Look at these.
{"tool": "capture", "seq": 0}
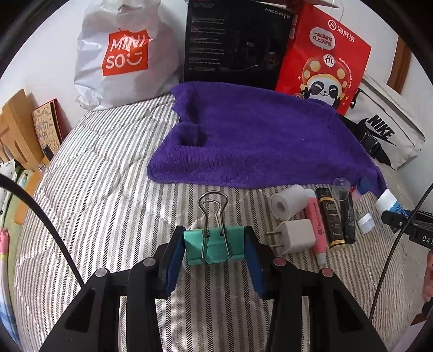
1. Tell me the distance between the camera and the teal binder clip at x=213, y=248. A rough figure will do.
11 centimetres.
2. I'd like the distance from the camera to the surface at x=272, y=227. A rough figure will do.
15 centimetres.
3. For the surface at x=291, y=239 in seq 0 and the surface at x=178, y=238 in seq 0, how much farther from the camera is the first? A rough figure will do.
2 centimetres.
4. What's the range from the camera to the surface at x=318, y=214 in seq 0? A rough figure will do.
15 centimetres.
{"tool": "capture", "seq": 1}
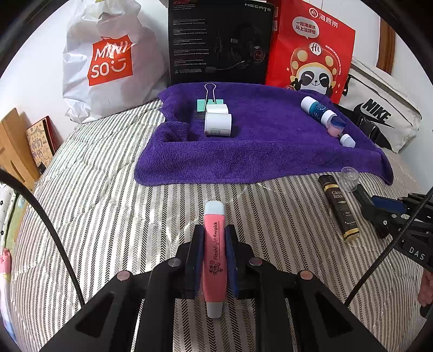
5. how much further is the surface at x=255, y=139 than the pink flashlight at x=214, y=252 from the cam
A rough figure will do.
9 centimetres.
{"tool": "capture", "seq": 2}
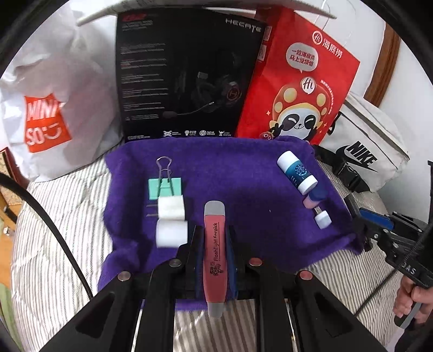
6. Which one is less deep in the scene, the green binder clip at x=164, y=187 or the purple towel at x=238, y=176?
The green binder clip.
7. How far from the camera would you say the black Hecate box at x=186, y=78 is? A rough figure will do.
20 centimetres.
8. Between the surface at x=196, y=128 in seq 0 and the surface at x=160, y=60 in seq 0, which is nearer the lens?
The surface at x=196, y=128 in seq 0.
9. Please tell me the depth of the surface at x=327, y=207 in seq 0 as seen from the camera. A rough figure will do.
16 centimetres.
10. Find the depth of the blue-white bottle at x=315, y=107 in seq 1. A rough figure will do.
25 centimetres.
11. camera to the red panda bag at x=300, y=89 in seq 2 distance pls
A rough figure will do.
23 centimetres.
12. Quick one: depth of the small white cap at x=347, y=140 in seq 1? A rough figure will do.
20 centimetres.
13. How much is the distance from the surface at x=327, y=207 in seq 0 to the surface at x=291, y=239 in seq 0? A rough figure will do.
8 centimetres.
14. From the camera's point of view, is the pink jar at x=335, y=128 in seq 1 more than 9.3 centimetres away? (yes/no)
Yes.
